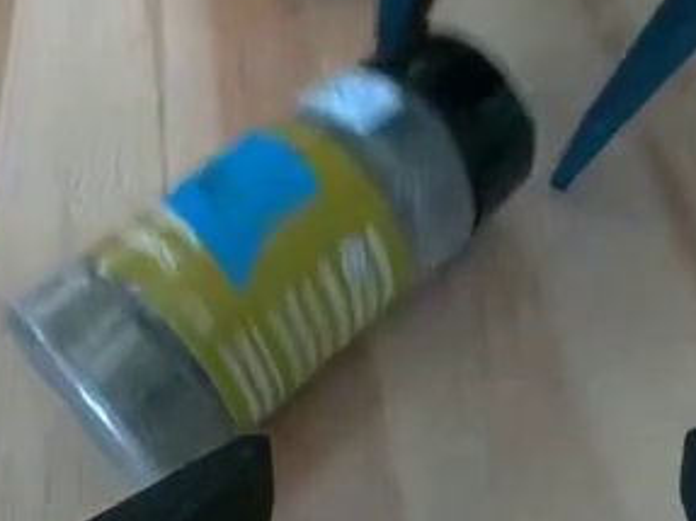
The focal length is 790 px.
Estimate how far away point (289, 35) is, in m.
0.233
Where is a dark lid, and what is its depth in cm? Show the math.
Location: (445, 69)
Endpoints: (420, 40), (515, 190)
Apparent size = √((515 - 420)² + (190 - 40)²) = 178 px
Physical size ≈ 3.9 cm
Depth = focal length × physical size / apparent size = 790 × 3.9 / 178 = 17.3 cm
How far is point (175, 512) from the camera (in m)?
0.078
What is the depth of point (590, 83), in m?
0.227
